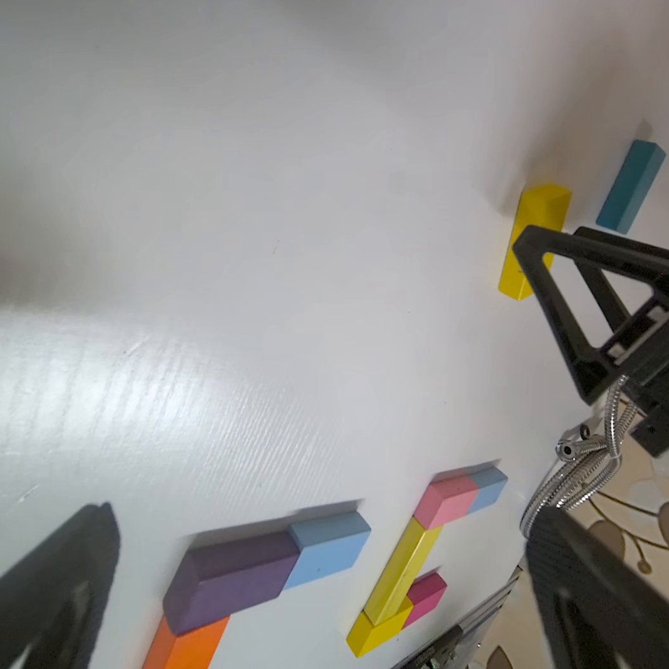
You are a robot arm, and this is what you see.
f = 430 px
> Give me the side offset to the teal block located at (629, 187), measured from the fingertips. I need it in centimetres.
Estimate: 21.7 cm right.
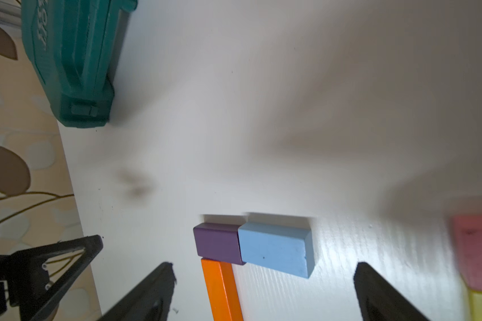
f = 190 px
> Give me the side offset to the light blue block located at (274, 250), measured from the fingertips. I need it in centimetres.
Estimate: 1.0 cm right.
